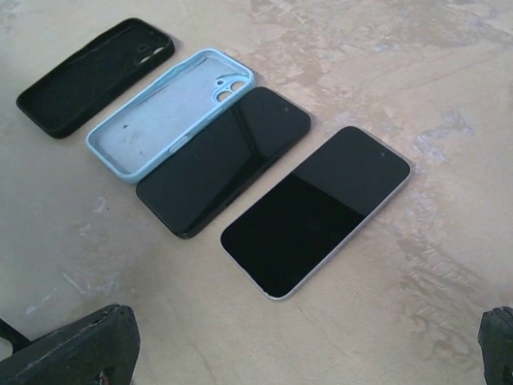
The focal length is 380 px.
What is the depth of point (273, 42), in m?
0.390
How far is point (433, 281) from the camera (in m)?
0.258
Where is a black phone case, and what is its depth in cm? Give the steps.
Position in the image: (99, 72)
Endpoints: (35, 122), (155, 28)
Size in pixels = √((155 − 35)² + (122 − 28)²) = 152 px
Real size ≈ 15.2 cm
Depth = focal length × real size / size in pixels = 380 × 15.2 / 152 = 38.0 cm
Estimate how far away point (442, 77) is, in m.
0.349
